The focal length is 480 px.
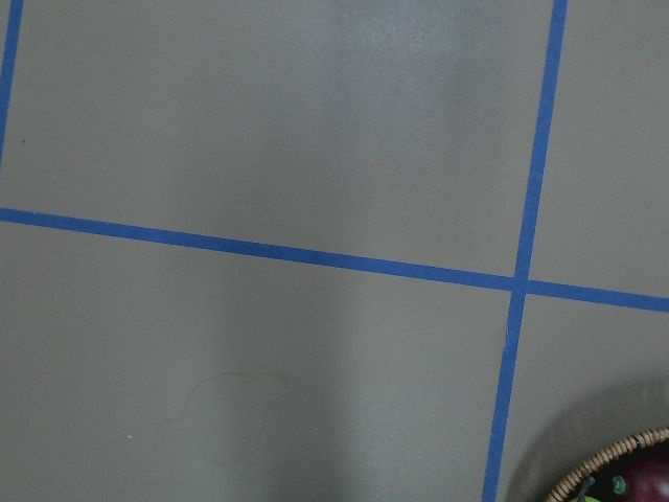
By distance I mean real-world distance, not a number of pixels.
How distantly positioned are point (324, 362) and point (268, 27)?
24.8cm

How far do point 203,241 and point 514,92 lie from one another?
249 millimetres

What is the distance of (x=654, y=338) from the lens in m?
0.339

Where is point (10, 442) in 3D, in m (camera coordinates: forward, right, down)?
(0.365, -0.247, 0.147)

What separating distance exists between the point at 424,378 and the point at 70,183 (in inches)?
11.79

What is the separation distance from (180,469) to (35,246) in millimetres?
200

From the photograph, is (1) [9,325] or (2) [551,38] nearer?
(2) [551,38]

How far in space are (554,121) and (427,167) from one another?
0.095 metres

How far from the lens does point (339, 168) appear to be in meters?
0.350

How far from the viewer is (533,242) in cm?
34.3

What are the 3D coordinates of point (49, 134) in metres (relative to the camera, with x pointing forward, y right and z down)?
(0.362, -0.214, -0.087)

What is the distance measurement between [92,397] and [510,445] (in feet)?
1.016

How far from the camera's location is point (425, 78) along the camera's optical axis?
34.6cm

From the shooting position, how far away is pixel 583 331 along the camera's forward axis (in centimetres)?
34.2

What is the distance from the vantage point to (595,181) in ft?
1.115

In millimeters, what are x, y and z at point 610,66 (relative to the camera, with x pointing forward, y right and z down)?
(338, 194, -129)

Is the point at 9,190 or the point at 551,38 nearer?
the point at 551,38

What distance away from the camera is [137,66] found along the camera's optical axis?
35.8cm

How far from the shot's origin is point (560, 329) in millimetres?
343

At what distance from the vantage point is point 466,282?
34.6cm
